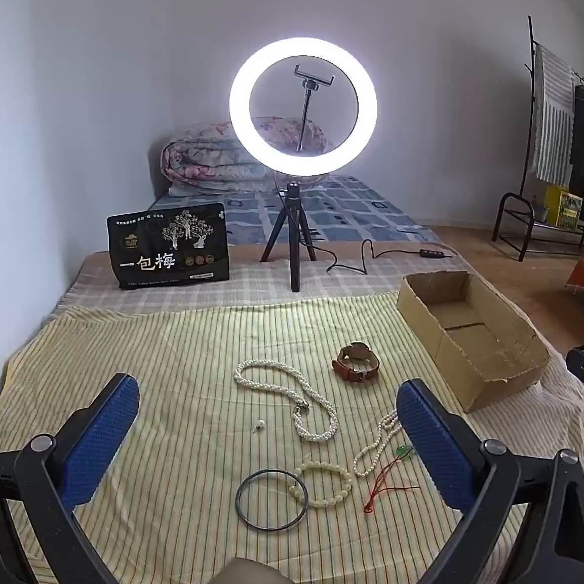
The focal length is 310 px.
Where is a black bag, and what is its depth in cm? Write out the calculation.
Position in the image: (174, 245)
Opposite edges: (164, 209), (172, 284)
Apparent span = sqrt((172 - 164)^2 + (284 - 209)^2) = 75 px
Physical span ≈ 14.6 cm
Distance = focal length * physical span / apparent span = 310 * 14.6 / 75 = 60.3 cm
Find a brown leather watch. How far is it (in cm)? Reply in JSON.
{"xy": [357, 350], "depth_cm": 42.0}
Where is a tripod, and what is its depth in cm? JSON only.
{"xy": [293, 206], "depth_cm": 58.4}
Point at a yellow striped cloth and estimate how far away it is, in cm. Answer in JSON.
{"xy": [160, 519], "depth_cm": 22.9}
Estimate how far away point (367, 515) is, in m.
0.233
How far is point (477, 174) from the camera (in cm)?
170.5
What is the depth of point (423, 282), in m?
0.511
